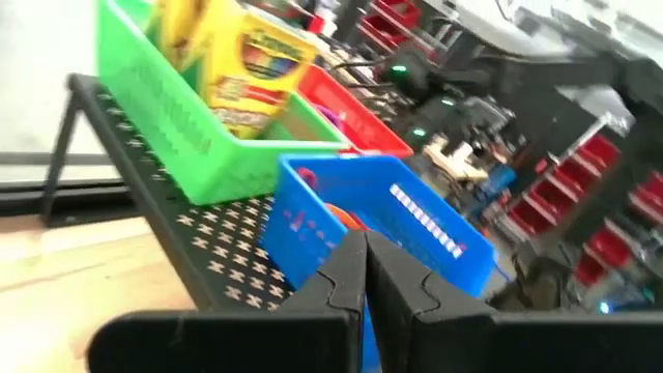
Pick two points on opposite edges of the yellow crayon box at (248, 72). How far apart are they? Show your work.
Physical size ≈ 7.4 cm
Endpoints: (191, 38), (288, 95)
Size in pixels = √((288 − 191)² + (95 − 38)²) = 113 px
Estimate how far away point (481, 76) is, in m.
0.452
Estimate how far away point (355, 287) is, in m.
0.067
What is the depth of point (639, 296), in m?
3.018
